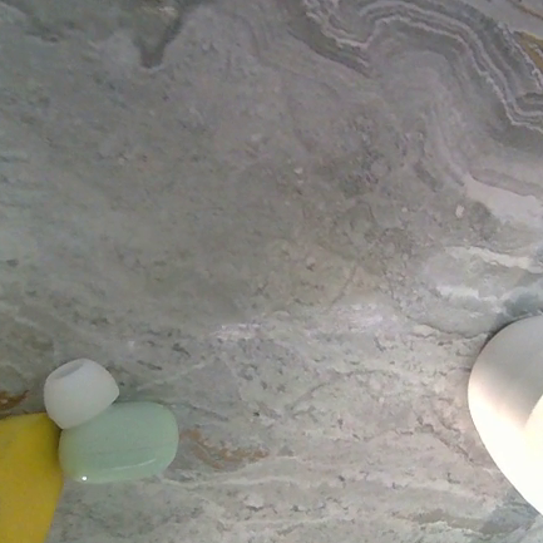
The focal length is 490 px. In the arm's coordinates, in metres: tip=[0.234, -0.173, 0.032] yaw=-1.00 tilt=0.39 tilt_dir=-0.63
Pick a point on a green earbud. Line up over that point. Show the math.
Green earbud: at (117, 440)
Going straight down, the gripper lands at: (275, 381)
Offset right in the picture ≈ -0.034 m
Offset up in the picture ≈ 0.001 m
Picture right, in the arm's axes = (cos(yaw), sin(yaw)) = (cos(-1.00), sin(-1.00)) = (0.540, -0.841)
Picture up, in the arm's axes = (-sin(yaw), cos(yaw)) = (0.841, 0.540)
Move = offset right * picture right + offset up * picture up = -0.034 * (0.540, -0.841) + 0.001 * (0.841, 0.540) = (-0.018, 0.029) m
Goal = tip + move = (0.234, -0.173) + (-0.018, 0.029) = (0.216, -0.144) m
Length of the move = sqrt((-0.018)^2 + 0.029^2) = 0.034 m
Lined up to begin with (within 0.02 m)? 0.034 >= 0.02, so no
